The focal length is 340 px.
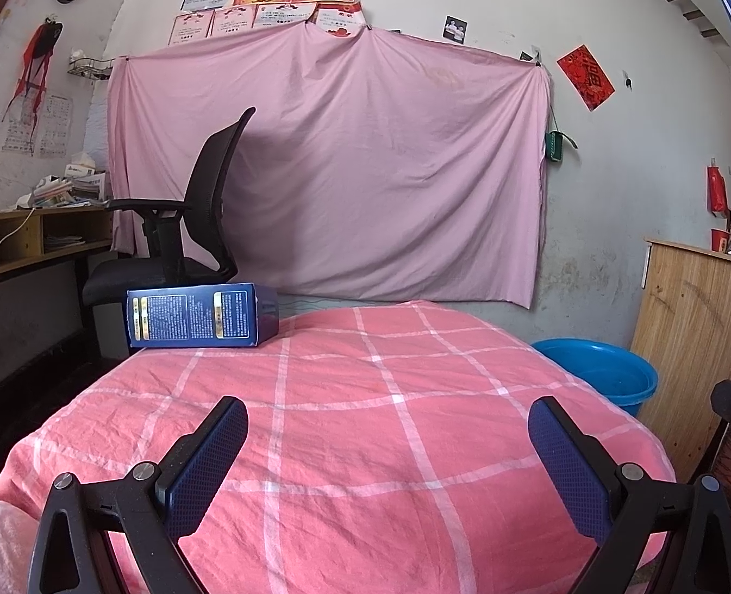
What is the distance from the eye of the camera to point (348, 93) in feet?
3.712

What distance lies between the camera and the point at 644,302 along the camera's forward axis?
2.352ft

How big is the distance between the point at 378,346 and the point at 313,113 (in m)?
1.069

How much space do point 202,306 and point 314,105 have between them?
1061 mm

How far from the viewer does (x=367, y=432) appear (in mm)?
250

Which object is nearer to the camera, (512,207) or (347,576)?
(347,576)

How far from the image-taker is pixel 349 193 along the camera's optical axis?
48.08 inches

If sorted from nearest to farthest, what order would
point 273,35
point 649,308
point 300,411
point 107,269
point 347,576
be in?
1. point 347,576
2. point 300,411
3. point 649,308
4. point 107,269
5. point 273,35

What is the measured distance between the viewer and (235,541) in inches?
5.53

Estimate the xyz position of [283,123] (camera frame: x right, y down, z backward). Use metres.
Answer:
(-0.317, -0.659, -1.124)

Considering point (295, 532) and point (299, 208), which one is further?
point (299, 208)

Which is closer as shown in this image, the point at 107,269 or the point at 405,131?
the point at 107,269

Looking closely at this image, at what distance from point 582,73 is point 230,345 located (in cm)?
199.0

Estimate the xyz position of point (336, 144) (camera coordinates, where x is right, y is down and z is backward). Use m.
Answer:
(-0.115, -0.579, -1.177)

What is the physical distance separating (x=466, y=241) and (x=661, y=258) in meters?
0.770

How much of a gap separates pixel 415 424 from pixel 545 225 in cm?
144.1

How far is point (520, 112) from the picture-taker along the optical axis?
46.53 inches

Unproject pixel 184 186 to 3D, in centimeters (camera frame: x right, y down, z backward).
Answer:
(-71.1, -43.1, -111.7)

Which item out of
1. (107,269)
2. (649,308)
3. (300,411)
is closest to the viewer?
(300,411)

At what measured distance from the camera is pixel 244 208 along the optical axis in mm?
1181

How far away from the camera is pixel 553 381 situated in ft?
1.037

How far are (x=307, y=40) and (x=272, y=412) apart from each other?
1.385 metres

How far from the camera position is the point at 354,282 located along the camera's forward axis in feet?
4.263
